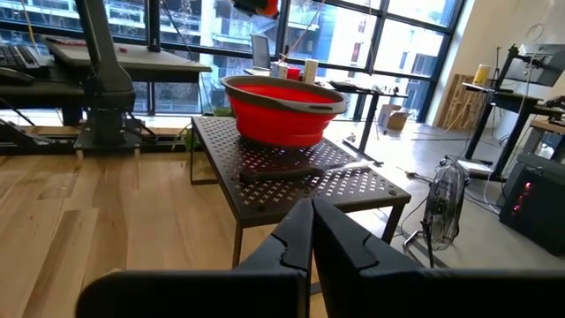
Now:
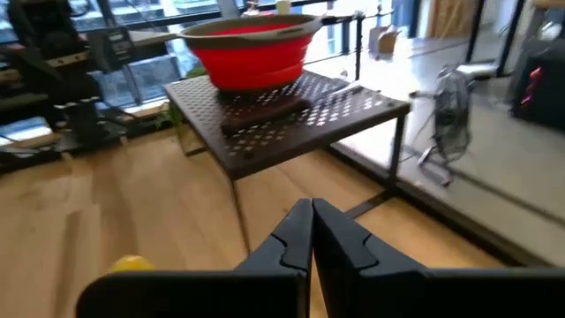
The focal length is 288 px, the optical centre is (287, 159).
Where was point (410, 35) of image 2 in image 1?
[418, 120]
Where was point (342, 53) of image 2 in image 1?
[353, 119]
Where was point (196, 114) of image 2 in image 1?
[218, 154]
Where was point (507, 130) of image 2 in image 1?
[494, 233]
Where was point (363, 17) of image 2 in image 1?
[380, 93]
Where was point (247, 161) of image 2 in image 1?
[259, 213]
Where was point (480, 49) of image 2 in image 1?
[481, 150]
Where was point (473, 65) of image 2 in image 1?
[472, 163]
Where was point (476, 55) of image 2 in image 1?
[476, 154]
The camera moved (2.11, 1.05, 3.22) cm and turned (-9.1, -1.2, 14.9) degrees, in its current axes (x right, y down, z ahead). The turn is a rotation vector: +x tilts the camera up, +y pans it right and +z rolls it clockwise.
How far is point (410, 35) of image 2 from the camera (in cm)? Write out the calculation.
In image 1: (418, 120)
Lens distortion: small
Corrected for the turn = (418, 120) rotated by (9.1, 1.2, -14.9) degrees = (410, 36)
Shift in y = 36 - 35 = 1 px, too small to triangulate
Estimated depth ≈ 506.0 cm
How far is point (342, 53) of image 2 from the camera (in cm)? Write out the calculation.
In image 1: (353, 119)
Lens distortion: small
Corrected for the turn = (353, 119) rotated by (9.1, 1.2, -14.9) degrees = (343, 54)
Shift in x = 343 - 342 = 1 px, too small to triangulate
Estimated depth ≈ 416.3 cm
